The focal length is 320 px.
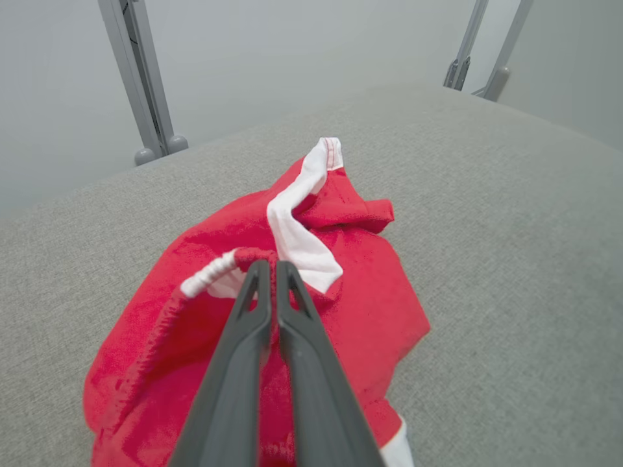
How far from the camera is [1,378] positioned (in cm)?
15.5

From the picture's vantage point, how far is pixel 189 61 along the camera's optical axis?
0.539 meters

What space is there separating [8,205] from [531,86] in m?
1.235

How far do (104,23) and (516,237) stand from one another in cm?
57.2

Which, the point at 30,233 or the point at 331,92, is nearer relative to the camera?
the point at 30,233

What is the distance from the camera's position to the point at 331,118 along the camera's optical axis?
0.434m

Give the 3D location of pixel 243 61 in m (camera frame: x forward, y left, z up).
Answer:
(0.602, 0.132, 0.332)

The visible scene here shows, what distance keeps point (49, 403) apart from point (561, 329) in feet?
0.981

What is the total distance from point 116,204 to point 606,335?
1.239 feet

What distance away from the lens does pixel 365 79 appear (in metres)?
0.847

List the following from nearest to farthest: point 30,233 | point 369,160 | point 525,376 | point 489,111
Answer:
1. point 525,376
2. point 30,233
3. point 369,160
4. point 489,111

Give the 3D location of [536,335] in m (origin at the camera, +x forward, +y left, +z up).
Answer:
(0.209, -0.138, -0.062)

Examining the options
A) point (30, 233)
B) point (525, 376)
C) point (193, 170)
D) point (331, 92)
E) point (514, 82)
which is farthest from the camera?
point (514, 82)

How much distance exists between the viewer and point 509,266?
246 millimetres

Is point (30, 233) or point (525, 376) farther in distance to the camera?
point (30, 233)

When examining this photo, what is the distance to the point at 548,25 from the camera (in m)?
0.827

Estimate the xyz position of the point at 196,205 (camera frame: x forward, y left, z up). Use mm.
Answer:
(269, 99, 23)

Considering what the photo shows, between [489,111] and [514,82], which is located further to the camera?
[514,82]

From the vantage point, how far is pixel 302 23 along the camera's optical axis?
2.077 feet

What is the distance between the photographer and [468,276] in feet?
0.770

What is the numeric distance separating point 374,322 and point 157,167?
28.3cm

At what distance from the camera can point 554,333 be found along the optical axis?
0.695 feet

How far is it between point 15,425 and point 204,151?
28.4 centimetres
